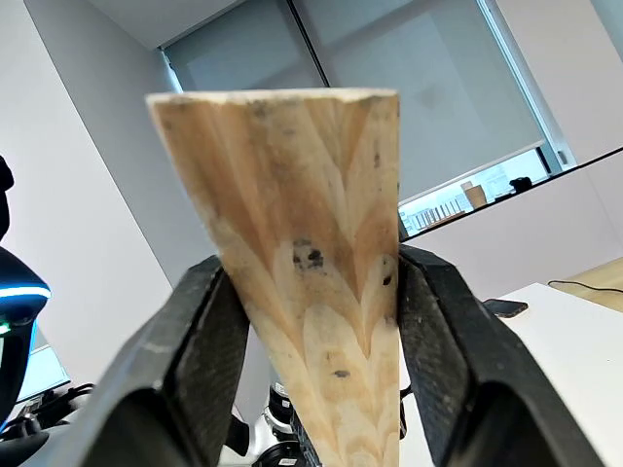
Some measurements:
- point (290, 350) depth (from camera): 8.2 centimeters
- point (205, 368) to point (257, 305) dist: 1.9 centimeters
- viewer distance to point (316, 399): 9.1 centimeters
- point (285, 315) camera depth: 7.5 centimeters
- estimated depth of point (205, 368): 6.2 centimeters
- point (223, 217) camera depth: 6.3 centimeters
